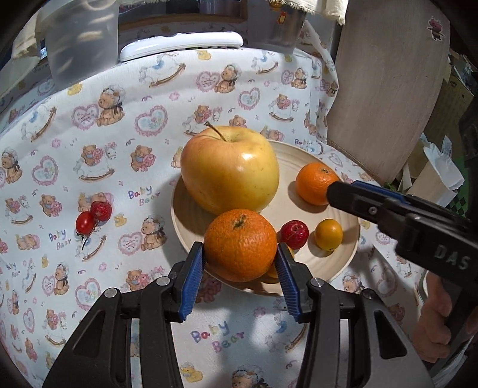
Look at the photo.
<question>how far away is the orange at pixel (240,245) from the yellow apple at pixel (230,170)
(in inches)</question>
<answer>2.1 in.</answer>
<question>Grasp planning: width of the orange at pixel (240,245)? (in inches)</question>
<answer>1.8 in.</answer>
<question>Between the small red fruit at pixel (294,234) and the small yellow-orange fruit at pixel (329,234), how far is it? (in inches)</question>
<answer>1.3 in.</answer>
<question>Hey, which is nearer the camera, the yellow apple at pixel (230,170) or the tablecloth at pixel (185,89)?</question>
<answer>The yellow apple.</answer>
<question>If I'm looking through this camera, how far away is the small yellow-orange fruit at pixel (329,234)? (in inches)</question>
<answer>5.9 in.</answer>
